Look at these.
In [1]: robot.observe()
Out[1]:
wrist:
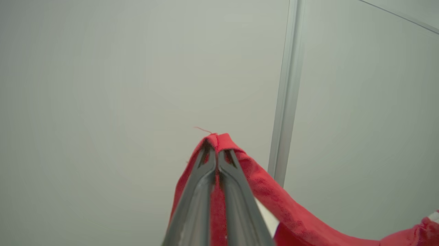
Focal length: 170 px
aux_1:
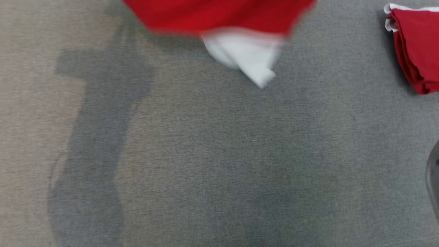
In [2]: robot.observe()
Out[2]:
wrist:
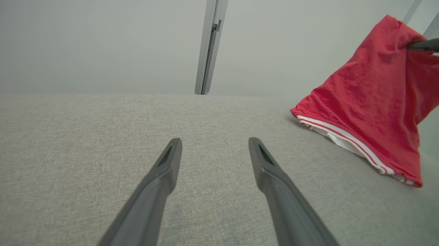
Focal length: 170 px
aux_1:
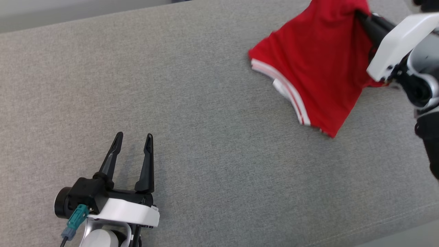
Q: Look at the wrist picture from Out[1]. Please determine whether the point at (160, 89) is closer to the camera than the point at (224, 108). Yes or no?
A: yes
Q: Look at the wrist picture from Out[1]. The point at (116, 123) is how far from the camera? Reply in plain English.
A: Approximately 387 millimeters.
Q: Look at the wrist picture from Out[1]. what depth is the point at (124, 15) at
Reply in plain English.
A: That's 355 millimeters.
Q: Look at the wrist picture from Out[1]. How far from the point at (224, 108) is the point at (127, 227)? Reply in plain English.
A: roughly 405 millimeters
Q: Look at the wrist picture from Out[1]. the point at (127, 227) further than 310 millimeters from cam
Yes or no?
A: yes
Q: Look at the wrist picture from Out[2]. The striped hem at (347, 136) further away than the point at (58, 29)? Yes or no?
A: no
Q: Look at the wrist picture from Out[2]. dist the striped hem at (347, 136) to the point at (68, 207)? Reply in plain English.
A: Straight line: 370 millimeters.
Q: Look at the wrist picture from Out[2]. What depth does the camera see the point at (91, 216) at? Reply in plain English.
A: That's 122 millimeters.
